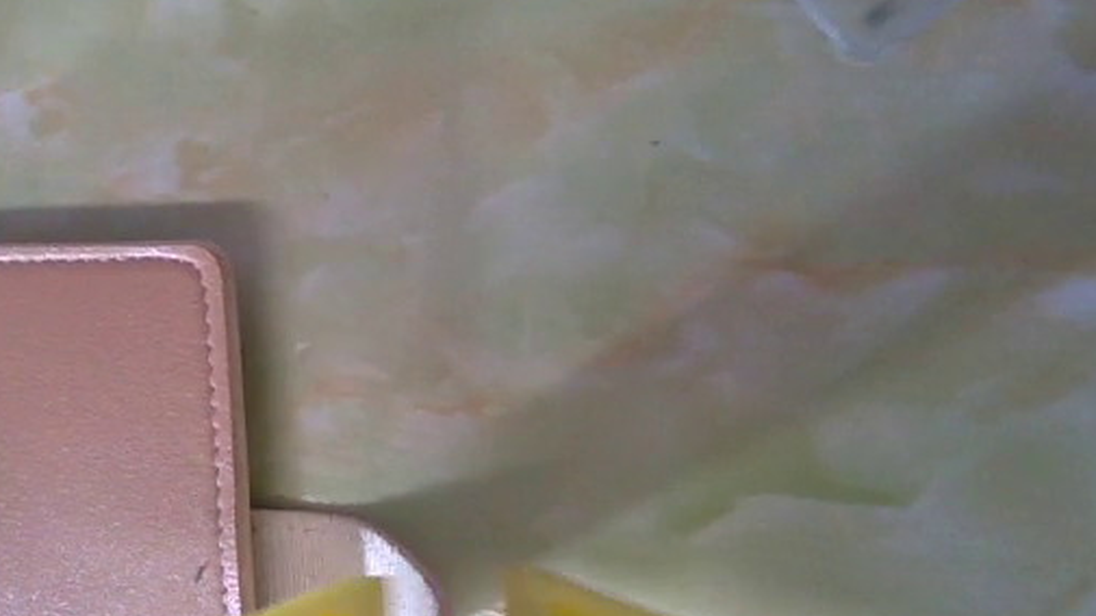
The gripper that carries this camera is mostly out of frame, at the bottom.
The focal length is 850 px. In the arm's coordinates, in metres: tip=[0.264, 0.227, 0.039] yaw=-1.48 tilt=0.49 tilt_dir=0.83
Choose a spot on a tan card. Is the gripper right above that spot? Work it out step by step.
Tan card: at (348, 552)
Where the gripper would land: (508, 527)
Offset right in the image ≈ -0.025 m
Offset up in the image ≈ -0.006 m
Image right, in the arm's axes = (cos(yaw), sin(yaw)) = (cos(-1.48), sin(-1.48)) = (0.091, -0.996)
Image up, in the arm's axes = (-sin(yaw), cos(yaw)) = (0.996, 0.091)
Move = offset right · image right + offset up · image up = -0.025 · (0.091, -0.996) + (-0.006) · (0.996, 0.091) = (-0.008, 0.024) m
Goal = tip + move = (0.264, 0.227) + (-0.008, 0.024) = (0.256, 0.251) m
Distance to move = √((-0.008)² + 0.024²) = 0.025 m
Lined up (within 0.02 m)? 0.025 ≥ 0.02, so no
